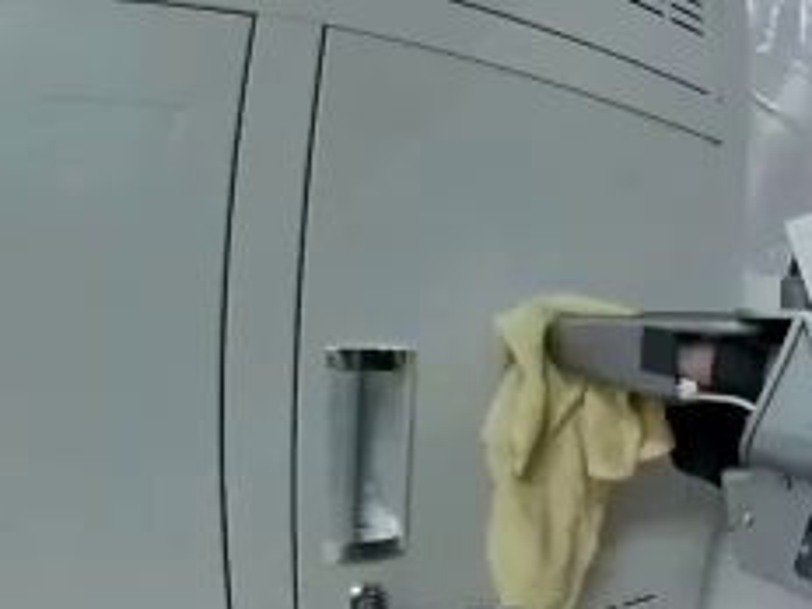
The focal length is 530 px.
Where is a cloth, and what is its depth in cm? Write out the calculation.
Position in the image: (547, 446)
Opposite edges: (484, 456), (666, 456)
Size in pixels = 666 - 484 = 182 px
True size ≈ 9.1 cm
Depth = focal length × true size / size in pixels = 530 × 9.1 / 182 = 26.5 cm
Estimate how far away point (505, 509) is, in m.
0.269
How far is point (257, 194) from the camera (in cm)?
21.1
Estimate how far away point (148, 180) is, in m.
0.190
